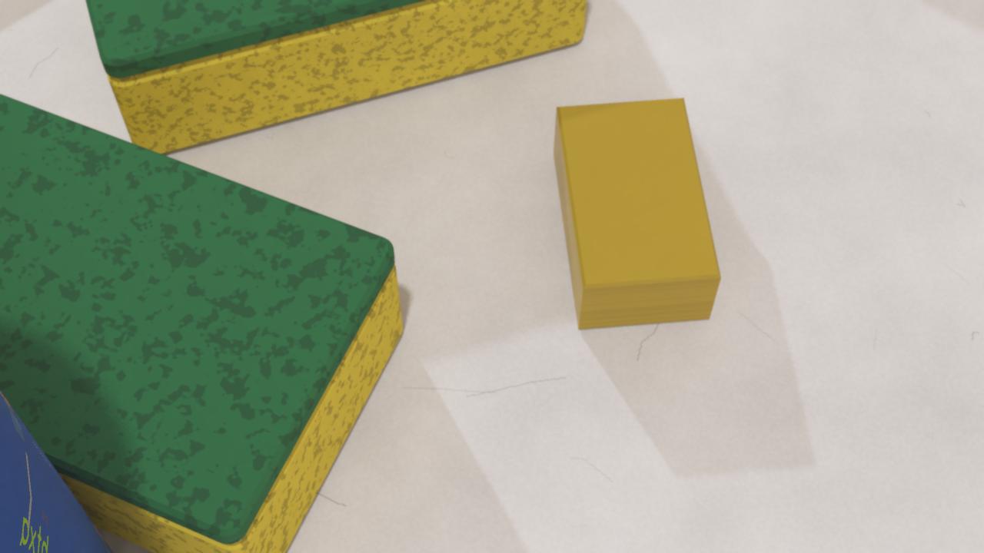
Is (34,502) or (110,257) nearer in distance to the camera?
(34,502)

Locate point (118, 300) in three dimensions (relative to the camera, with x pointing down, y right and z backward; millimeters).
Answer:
(5, -72, -265)

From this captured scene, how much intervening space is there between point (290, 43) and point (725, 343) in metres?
0.12

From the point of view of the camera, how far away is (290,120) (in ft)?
1.09

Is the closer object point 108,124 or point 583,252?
point 583,252

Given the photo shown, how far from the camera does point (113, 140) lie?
11.19 inches

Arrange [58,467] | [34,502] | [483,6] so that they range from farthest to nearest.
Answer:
[483,6] → [58,467] → [34,502]

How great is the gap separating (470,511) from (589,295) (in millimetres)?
51

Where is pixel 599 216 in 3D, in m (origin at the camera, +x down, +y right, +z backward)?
(-0.013, 0.023, -0.295)

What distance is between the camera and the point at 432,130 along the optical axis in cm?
33.0

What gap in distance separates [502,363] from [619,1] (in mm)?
108

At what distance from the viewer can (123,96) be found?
30.4 centimetres

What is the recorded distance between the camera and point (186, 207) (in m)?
0.28

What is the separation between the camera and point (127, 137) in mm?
329

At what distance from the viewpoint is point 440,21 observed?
0.32 m

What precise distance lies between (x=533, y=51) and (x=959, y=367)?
0.12m

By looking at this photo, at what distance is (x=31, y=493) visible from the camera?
0.642ft
